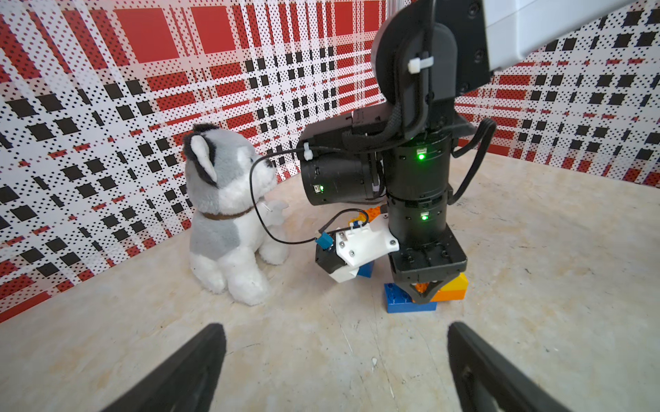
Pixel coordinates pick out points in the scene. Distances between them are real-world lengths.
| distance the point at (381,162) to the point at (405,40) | 89 millimeters. |
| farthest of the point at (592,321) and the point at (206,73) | The point at (206,73). |
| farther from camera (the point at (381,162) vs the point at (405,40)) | The point at (381,162). |
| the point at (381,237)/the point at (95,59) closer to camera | The point at (381,237). |
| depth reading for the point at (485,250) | 381 millimeters. |
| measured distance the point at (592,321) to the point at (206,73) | 719 millimeters. |
